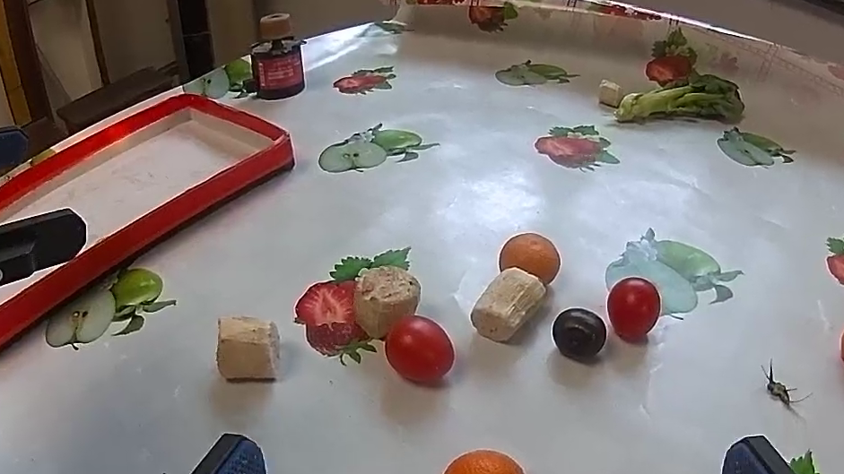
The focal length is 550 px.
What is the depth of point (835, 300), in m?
0.335
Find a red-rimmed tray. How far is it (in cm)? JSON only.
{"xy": [185, 154], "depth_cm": 44.9}
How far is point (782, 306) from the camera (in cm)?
32.7
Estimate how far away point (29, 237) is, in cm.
13.2
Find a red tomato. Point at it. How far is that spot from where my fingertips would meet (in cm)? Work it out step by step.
Where the fingertips would meet: at (495, 432), depth: about 12.9 cm
Red tomato: at (419, 349), depth: about 26.2 cm
Ahead = object depth - fingertip depth = 26.2 - 12.9 = 13.3 cm
Right of the fingertips: about -3.5 cm
Down from the fingertips: about -0.4 cm
Distance = sqrt(ahead^2 + right^2 + down^2) = sqrt(13.3^2 + (-3.5)^2 + (-0.4)^2) = 13.8 cm
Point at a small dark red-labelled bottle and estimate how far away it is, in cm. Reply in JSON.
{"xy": [279, 73], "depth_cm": 53.8}
